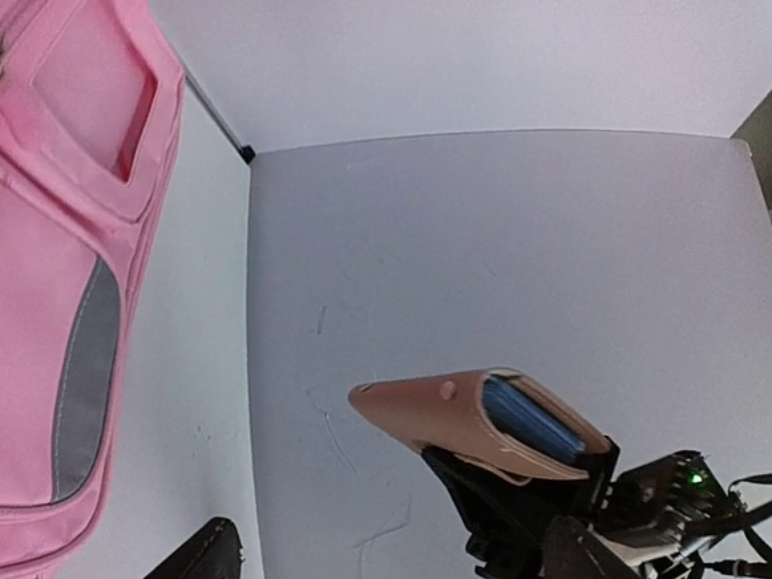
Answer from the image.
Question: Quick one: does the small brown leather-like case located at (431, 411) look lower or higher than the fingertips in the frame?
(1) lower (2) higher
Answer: 2

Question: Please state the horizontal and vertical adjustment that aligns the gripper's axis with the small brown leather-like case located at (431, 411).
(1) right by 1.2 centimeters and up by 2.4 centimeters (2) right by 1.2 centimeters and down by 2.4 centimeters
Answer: 2

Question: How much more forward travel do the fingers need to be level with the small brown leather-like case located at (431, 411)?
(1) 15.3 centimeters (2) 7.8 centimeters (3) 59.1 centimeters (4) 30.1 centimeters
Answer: 2

